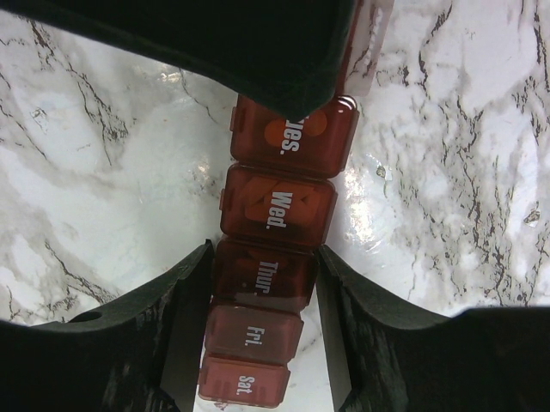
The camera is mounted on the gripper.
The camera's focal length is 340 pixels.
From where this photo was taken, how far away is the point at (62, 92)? The camera is 13.0 centimetres from the point at (62, 92).
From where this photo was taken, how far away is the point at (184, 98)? The camera is 13.0 centimetres from the point at (184, 98).
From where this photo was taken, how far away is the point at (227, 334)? The camera is 14.0 centimetres from the point at (227, 334).
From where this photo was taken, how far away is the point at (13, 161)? The camera is 14.0 centimetres from the point at (13, 161).
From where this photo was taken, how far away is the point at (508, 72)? The camera is 12.3 centimetres from the point at (508, 72).
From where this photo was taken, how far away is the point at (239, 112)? The camera is 10.9 centimetres from the point at (239, 112).
